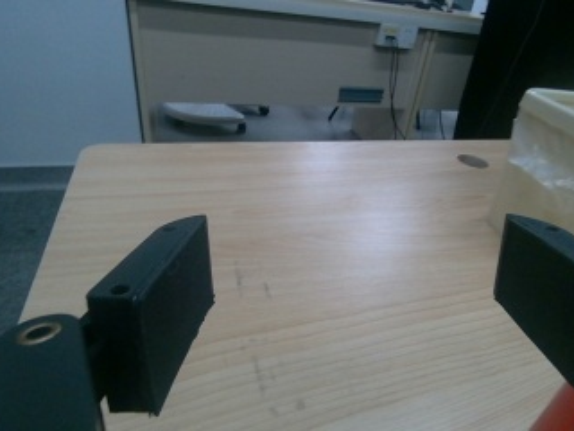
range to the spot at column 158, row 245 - 3.3 inches
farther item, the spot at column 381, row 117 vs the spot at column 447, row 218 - the spot at column 381, row 117
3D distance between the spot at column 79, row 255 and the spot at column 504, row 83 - 62.6 inches
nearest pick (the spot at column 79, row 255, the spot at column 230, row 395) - the spot at column 230, row 395
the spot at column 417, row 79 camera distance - 66.8 inches
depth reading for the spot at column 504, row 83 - 56.6 inches
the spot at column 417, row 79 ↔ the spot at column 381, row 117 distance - 12.2 inches
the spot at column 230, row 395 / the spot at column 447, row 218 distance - 12.5 inches
